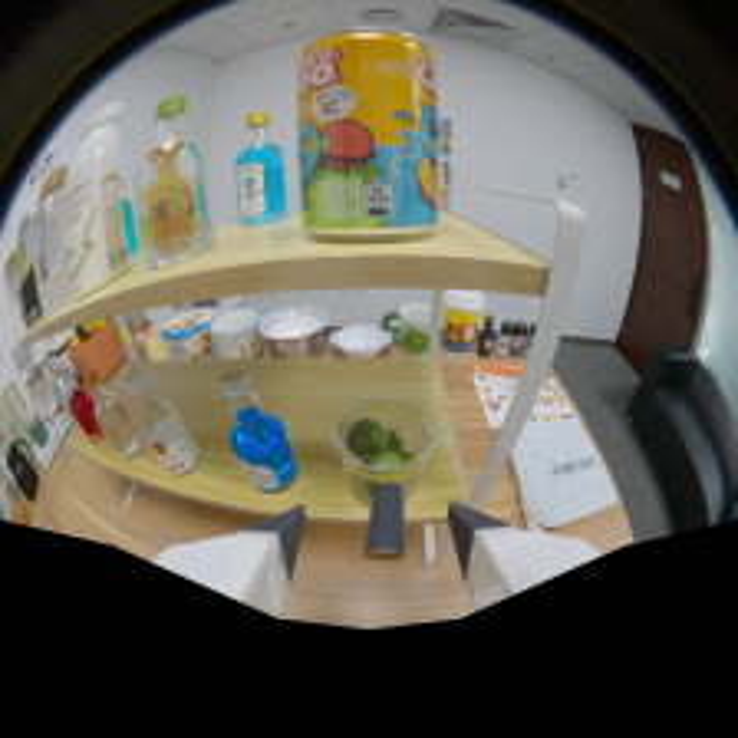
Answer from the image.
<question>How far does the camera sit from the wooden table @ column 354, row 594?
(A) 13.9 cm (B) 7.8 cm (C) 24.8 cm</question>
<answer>(C)</answer>
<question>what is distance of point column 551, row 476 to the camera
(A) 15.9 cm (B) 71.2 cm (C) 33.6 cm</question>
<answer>(C)</answer>
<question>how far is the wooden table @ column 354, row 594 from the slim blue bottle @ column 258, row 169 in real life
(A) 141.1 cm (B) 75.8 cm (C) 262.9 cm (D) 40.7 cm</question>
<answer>(D)</answer>
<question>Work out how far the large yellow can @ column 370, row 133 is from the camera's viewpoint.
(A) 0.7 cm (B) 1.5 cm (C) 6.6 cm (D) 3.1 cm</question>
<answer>(C)</answer>
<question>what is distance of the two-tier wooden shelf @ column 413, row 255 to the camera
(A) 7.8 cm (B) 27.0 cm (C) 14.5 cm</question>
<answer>(A)</answer>
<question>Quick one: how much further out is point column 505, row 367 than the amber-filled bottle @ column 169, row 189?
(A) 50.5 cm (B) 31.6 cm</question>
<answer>(A)</answer>
